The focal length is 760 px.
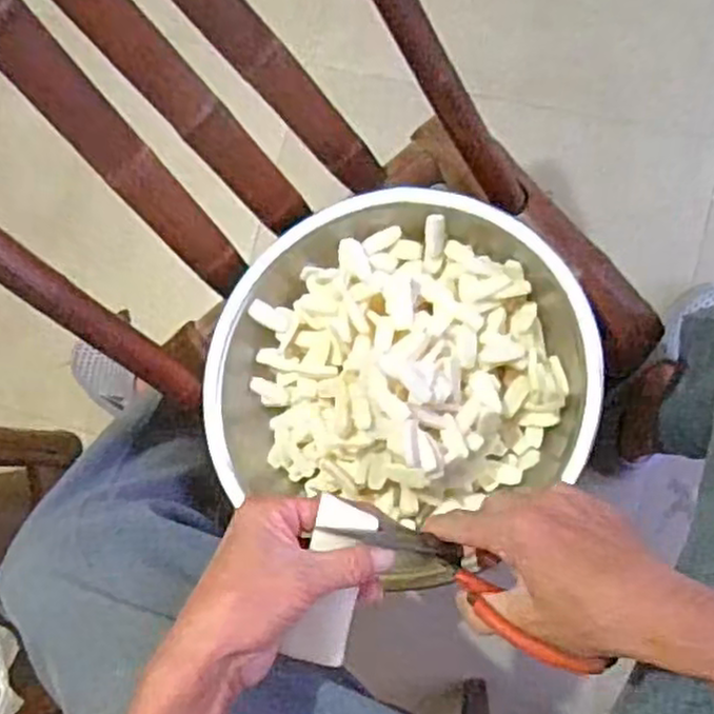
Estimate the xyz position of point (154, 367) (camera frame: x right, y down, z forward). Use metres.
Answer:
(-0.174, 0.009, 0.667)

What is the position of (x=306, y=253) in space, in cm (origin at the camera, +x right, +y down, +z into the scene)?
(-4.7, -10.0, 74.6)

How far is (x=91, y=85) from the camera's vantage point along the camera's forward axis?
0.58 meters

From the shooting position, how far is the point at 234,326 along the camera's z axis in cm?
69.5

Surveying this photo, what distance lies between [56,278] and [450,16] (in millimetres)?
772

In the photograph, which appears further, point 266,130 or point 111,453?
point 111,453

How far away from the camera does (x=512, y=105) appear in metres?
1.09

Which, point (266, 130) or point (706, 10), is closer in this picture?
point (266, 130)

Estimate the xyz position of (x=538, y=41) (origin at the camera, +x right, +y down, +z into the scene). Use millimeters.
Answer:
(256, -441, 1073)

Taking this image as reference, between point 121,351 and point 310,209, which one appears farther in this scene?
point 310,209

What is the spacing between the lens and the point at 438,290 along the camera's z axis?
2.239 feet

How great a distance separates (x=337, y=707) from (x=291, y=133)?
457 mm

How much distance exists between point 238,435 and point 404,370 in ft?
0.62

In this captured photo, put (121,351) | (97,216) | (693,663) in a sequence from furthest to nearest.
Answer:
(97,216)
(121,351)
(693,663)

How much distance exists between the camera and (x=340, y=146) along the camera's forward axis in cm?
70.0

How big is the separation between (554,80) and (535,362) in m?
0.58

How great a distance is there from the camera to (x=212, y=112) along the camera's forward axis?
62.0 cm

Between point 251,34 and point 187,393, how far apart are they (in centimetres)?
30.1

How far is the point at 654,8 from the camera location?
1045mm

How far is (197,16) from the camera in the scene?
22.62 inches

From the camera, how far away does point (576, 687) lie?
0.89m

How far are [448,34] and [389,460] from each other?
2.450 ft

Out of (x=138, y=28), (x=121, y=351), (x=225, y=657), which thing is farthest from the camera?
(x=121, y=351)
